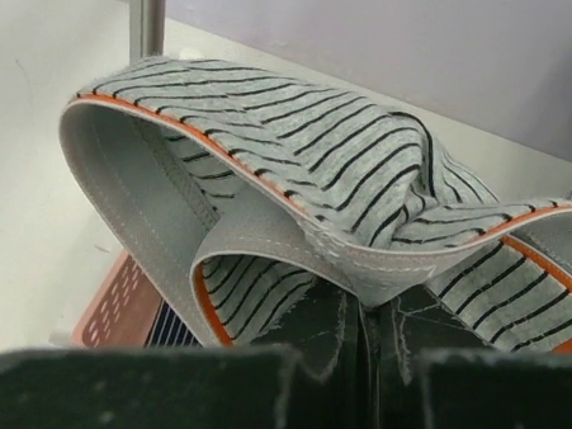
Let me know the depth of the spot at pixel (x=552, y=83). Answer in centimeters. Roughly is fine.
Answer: About 65 centimeters.
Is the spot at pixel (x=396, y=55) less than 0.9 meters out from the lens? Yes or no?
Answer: Yes.
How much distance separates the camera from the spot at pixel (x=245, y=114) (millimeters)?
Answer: About 122 millimeters.
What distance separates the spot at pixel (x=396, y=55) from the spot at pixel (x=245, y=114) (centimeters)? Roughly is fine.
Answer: About 59 centimeters.
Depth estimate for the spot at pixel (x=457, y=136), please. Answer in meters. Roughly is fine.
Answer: About 0.71 meters.
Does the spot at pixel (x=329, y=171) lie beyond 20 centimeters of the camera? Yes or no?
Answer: No.
